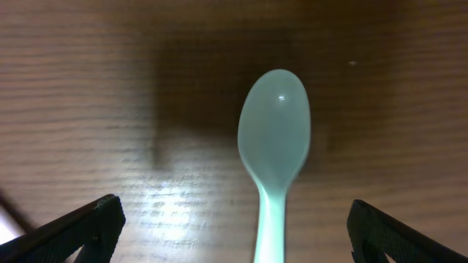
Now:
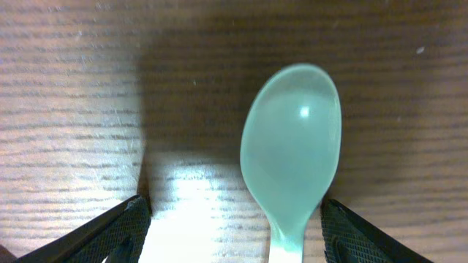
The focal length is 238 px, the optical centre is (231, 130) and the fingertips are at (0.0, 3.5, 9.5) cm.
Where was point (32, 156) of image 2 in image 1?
[70, 143]
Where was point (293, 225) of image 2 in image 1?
[276, 189]
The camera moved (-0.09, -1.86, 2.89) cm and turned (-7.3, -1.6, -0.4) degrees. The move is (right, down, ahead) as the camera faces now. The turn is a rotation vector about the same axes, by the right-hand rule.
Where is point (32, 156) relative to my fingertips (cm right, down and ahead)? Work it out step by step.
Match in image 1: (70, 143)
Lens distortion: small
With the camera's turn undone = (70, 143) rotated by (7.3, 1.6, 0.4) degrees = (79, 112)
Shift in x = 79 - 32 = 47 px
Pixels from centre = 79 - 231 = -152 px
Depth = (focal length × move right - pixels from centre × move ahead) / shift = (238 × (-0.09) - (-152) × 2.89) / 47 = (-21.42 - (-439.28)) / 47 = 417.86 / 47 = 8.9 cm
Right of the camera = (x - centre x) × depth / focal length = (32 - 231) × 8.9 / 238 = -7.4 cm
Down from the camera = (y - centre y) × depth / focal length = (156 - 130) × 8.9 / 238 = 1.0 cm
From the fingertips = (right, down, depth) - fingertips = (-7.4, 1.0, 8.9) - (0.0, 3.5, 9.5) = (-7.4, -2.5, -0.6) cm
Between the fingers? no
